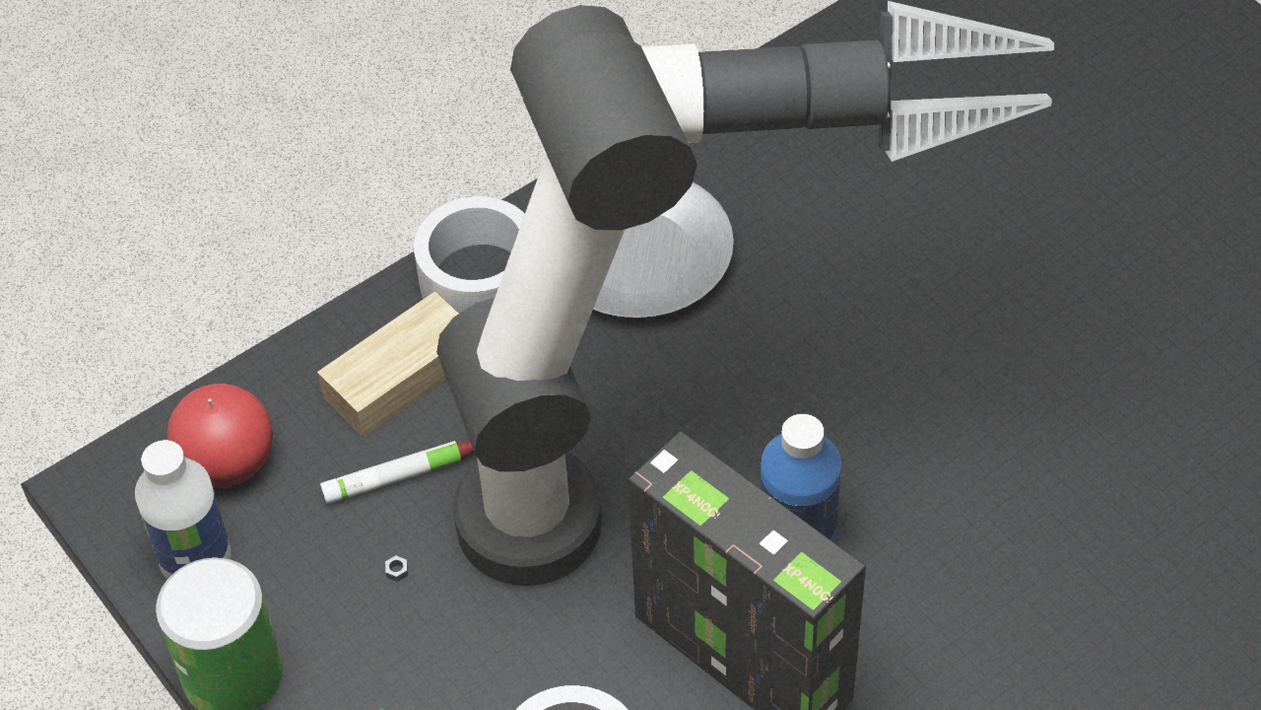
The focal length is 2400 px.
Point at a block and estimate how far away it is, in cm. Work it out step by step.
Location: (388, 367)
Edge pixels: (374, 333), (419, 396)
Span in the image = √((419 − 374)² + (396 − 333)²) = 77 px
Real span ≈ 6.2 cm
Depth = focal length × real span / span in the image = 2400 × 6.2 / 77 = 193.2 cm
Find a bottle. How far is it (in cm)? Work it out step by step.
Location: (179, 509)
Edge pixels: (141, 518), (213, 493)
Span in the image = √((213 − 141)² + (518 − 493)²) = 76 px
Real span ≈ 5.4 cm
Depth = focal length × real span / span in the image = 2400 × 5.4 / 76 = 170.5 cm
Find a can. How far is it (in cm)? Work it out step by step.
Location: (220, 635)
Edge pixels: (169, 652), (270, 622)
Span in the image = √((270 − 169)² + (652 − 622)²) = 105 px
Real span ≈ 7.2 cm
Depth = focal length × real span / span in the image = 2400 × 7.2 / 105 = 164.6 cm
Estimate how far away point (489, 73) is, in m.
3.155
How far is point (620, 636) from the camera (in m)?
1.776
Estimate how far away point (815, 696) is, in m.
1.662
